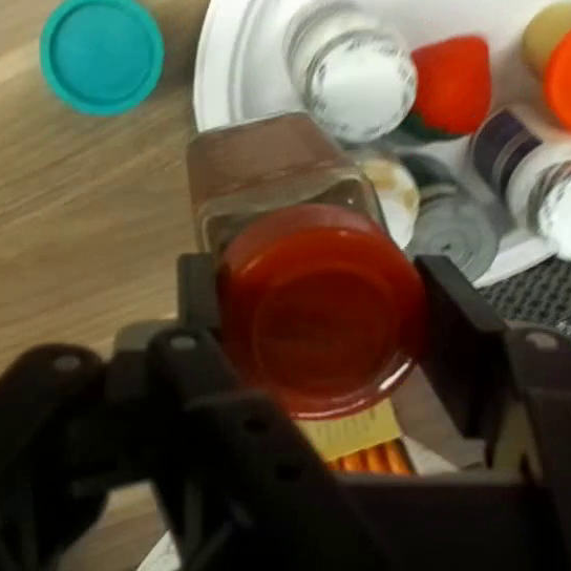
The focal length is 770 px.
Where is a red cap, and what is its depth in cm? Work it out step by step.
Position in the image: (320, 280)
Edge pixels: (250, 225), (386, 392)
Size in pixels = √((386 − 250)² + (392 − 225)²) = 215 px
Physical size ≈ 4.4 cm
Depth = focal length × physical size ÷ size in pixels = 770 × 4.4 ÷ 215 = 15.8 cm
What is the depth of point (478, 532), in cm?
8.8
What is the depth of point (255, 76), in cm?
36.6
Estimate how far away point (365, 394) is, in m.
0.16
